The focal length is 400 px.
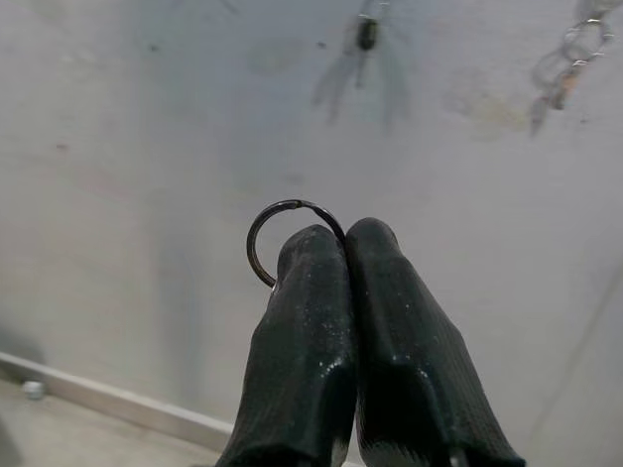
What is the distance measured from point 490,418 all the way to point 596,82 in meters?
0.531

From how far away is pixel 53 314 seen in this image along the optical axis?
2.808 feet

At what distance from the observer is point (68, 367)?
908 mm

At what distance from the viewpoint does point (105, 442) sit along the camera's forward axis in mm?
871

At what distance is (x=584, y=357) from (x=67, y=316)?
0.961 metres

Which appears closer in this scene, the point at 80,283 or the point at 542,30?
the point at 542,30

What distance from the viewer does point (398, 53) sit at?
489 mm

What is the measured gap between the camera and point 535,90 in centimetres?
47.4

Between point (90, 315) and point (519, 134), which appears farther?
point (90, 315)

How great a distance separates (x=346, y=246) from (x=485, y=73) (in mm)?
479

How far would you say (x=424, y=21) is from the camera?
469mm

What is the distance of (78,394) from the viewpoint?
92.2 centimetres

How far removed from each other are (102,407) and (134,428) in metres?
0.090

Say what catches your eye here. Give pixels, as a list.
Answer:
- thin dark key ring (282, 234)

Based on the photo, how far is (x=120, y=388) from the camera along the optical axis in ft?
2.927

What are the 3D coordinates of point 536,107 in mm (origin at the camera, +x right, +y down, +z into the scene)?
(272, -153, 481)

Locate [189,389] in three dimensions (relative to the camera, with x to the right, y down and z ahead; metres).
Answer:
(-0.256, 0.327, 0.842)
